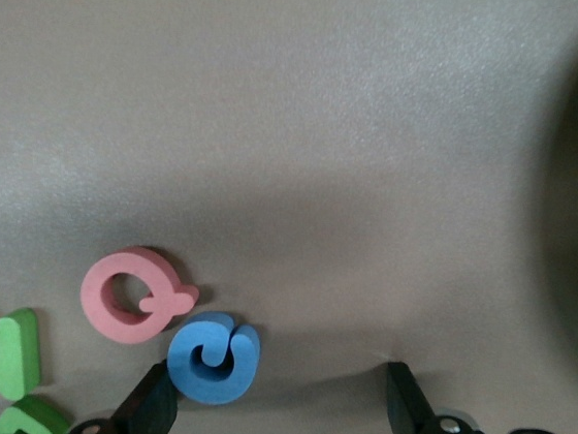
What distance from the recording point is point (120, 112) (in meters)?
0.135

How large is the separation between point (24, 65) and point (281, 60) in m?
0.085

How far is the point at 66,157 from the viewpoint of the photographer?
0.456 feet

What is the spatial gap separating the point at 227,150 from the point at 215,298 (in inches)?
2.05

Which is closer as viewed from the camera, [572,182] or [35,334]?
[572,182]

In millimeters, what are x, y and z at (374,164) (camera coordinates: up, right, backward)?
(17, 28, -132)

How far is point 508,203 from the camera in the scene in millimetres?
129

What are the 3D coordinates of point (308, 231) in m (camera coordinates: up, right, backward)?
(-0.005, 0.007, -0.137)

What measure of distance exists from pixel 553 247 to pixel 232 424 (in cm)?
13.1

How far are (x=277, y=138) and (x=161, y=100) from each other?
0.040 m

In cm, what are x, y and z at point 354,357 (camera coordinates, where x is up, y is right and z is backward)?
(-5.1, 2.4, -14.2)

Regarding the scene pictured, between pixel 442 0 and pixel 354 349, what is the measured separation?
0.119m

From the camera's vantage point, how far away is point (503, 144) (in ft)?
0.417

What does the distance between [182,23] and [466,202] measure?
10.9cm

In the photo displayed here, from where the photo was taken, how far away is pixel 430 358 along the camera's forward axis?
5.50 inches

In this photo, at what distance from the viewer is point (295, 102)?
131mm

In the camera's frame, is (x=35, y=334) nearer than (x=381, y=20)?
No

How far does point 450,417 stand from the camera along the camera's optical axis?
0.104 metres

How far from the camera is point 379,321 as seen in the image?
0.457 feet

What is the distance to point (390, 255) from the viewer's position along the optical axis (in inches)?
5.34
